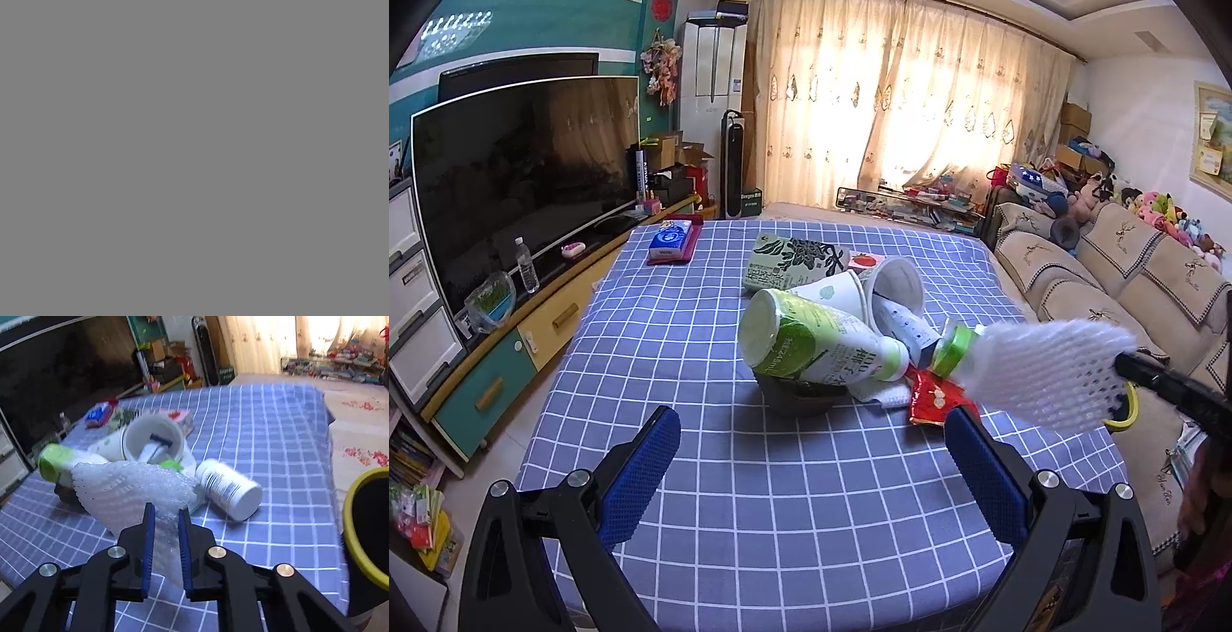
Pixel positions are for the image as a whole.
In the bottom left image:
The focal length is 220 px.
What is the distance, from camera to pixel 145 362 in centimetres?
194.3

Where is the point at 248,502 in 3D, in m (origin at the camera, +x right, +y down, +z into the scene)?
(0.060, 0.032, 0.239)

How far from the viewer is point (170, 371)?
6.897ft

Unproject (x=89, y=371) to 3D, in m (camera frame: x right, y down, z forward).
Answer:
(-0.892, -0.884, 1.605)

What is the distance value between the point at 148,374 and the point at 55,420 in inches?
40.20

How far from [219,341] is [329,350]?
1.437m

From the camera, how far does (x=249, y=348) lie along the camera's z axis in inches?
97.58

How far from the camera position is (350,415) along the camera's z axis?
130.1 cm

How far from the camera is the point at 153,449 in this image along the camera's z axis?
335mm

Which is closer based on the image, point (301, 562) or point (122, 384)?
point (301, 562)

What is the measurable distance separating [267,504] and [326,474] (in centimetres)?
10.7

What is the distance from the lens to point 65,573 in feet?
0.214

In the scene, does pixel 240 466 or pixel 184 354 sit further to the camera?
pixel 184 354

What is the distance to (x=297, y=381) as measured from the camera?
1983 mm

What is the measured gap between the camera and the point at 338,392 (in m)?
1.615

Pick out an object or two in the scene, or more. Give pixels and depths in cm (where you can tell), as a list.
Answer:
- white foam net (131, 493)
- white pill bottle (230, 488): 23.9 cm

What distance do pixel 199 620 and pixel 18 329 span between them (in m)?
2.022

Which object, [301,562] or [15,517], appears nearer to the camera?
[301,562]
